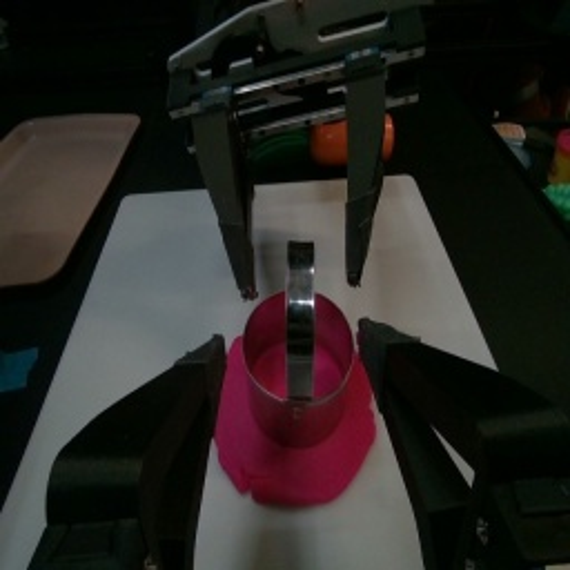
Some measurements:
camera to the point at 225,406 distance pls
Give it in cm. about 18.3 cm
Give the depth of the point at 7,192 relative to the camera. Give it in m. about 0.317 m
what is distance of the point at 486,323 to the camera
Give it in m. about 0.210 m
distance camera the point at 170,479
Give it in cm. about 10.8 cm
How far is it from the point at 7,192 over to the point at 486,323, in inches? about 15.8 in
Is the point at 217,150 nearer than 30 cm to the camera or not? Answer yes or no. yes
